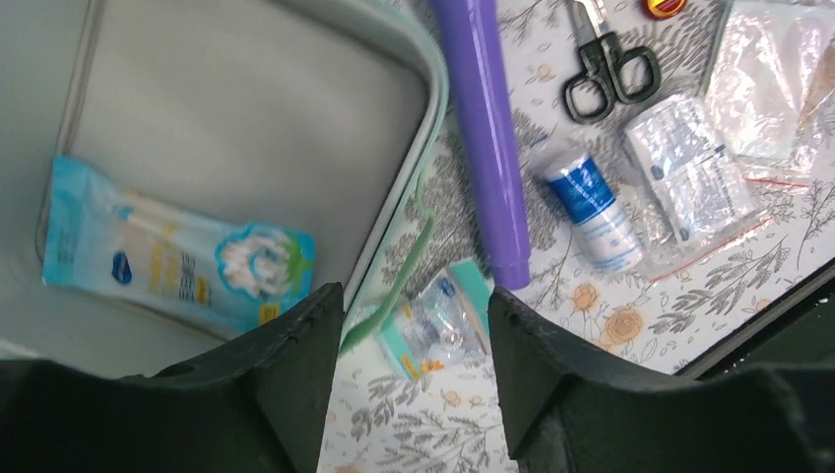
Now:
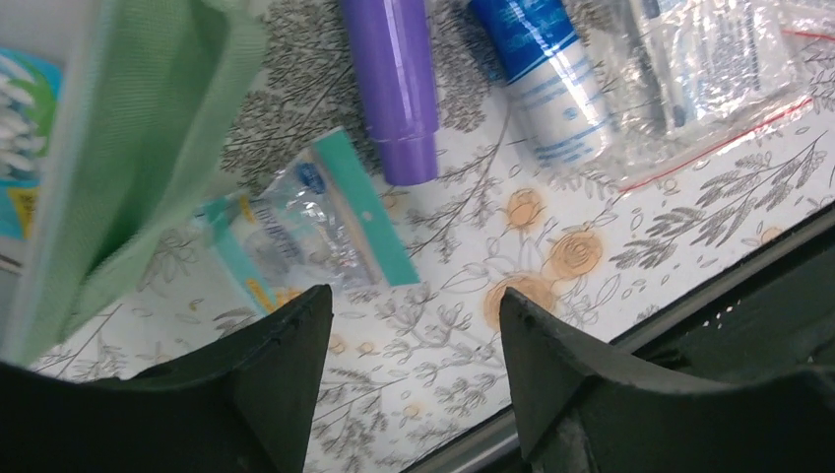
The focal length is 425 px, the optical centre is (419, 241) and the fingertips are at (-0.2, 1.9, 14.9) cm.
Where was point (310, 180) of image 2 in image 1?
[446, 289]
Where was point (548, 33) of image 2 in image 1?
[599, 199]
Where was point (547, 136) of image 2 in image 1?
[601, 255]
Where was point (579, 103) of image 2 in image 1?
[620, 237]
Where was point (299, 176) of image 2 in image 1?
[440, 286]
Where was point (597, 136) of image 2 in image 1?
[633, 254]
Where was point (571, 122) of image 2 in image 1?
[616, 247]
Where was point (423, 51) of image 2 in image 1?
[522, 211]
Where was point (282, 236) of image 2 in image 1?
[428, 325]
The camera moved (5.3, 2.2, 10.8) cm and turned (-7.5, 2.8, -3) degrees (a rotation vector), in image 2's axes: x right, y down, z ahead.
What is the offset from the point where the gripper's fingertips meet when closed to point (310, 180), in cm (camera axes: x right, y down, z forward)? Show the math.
In image 1: (446, 289)
Lens distortion: small
With the camera's turn undone = (446, 289) rotated by (7.5, -2.8, 3) degrees = (424, 234)
Shift in x = 424 - 310 = 114 px
Pixels from centre = 424 - 419 = 5 px
Depth = (focal length · move right - pixels from centre · move ahead) / shift = (425 · 5.3 - 5 · 10.8) / 114 = (2252.5 - 54) / 114 = 2198.5 / 114 = 19.3 cm
Right of the camera = (x - centre x) · depth / focal length = (310 - 419) · 19.3 / 425 = -4.9 cm
Down from the camera = (y - centre y) · depth / focal length = (180 - 241) · 19.3 / 425 = -2.8 cm
Offset = (right, down, depth) - fingertips = (-4.9, -2.8, 19.3) - (-0.2, 1.9, 14.9) = (-4.7, -4.7, 4.4) cm
Between the fingers? no
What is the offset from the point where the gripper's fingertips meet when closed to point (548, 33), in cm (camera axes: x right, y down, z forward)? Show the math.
In image 1: (599, 199)
Lens distortion: small
With the camera's turn undone = (599, 199) rotated by (7.5, -2.8, 3) degrees = (582, 152)
Shift in y = 152 - 33 = 119 px
Pixels from centre = 152 - 241 = -89 px
Depth = (focal length · move down - pixels from centre · move ahead) / shift = (425 · 2.2 - (-89) · 10.8) / 119 = (935 - (-961.2)) / 119 = 1896.2 / 119 = 15.9 cm
Right of the camera = (x - centre x) · depth / focal length = (548 - 419) · 15.9 / 425 = 4.8 cm
Down from the camera = (y - centre y) · depth / focal length = (33 - 241) · 15.9 / 425 = -7.8 cm
Offset = (right, down, depth) - fingertips = (4.8, -7.8, 15.9) - (-0.2, 1.9, 14.9) = (5.0, -9.7, 1.0) cm
Between the fingers? no
